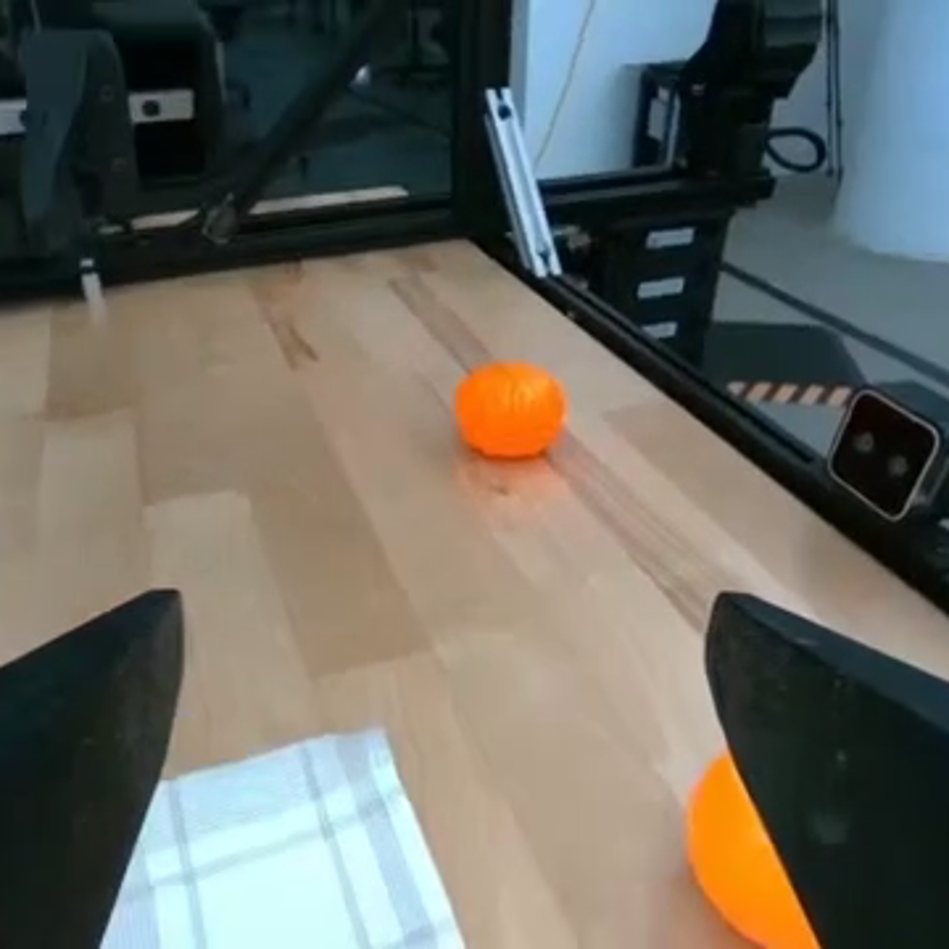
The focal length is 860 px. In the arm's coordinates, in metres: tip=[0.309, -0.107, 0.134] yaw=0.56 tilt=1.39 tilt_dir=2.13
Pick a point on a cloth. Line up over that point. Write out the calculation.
Cloth: at (280, 860)
Going straight down, the gripper lands: below the image
Offset right in the image ≈ -0.041 m
Offset up in the image ≈ 0.064 m
Image right, in the arm's axes = (cos(yaw), sin(yaw)) = (cos(0.56), sin(0.56)) = (0.847, 0.531)
Image up, in the arm's axes = (-sin(yaw), cos(yaw)) = (-0.531, 0.847)
Move = offset right · image right + offset up · image up = -0.041 · (0.847, 0.531) + 0.064 · (-0.531, 0.847) = (-0.069, 0.032) m
New position = tip + move = (0.309, -0.107) + (-0.069, 0.032) = (0.240, -0.075) m
Distance to move = √((-0.069)² + 0.032²) = 0.076 m
Already lined up (within 0.02 m)? 0.076 ≥ 0.02, so no
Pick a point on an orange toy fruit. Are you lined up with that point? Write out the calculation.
Orange toy fruit: at (510, 396)
Going straight down, the gripper lands: below the image
Offset right in the image ≈ 0.050 m
Offset up in the image ≈ 0.283 m
Image right, in the arm's axes = (cos(yaw), sin(yaw)) = (cos(0.56), sin(0.56)) = (0.847, 0.531)
Image up, in the arm's axes = (-sin(yaw), cos(yaw)) = (-0.531, 0.847)
Move = offset right · image right + offset up · image up = 0.050 · (0.847, 0.531) + 0.283 · (-0.531, 0.847) = (-0.108, 0.266) m
New position = tip + move = (0.309, -0.107) + (-0.108, 0.266) = (0.201, 0.159) m
Distance to move = √((-0.108)² + 0.266²) = 0.287 m
Lined up (within 0.02 m)? 0.287 ≥ 0.02, so no
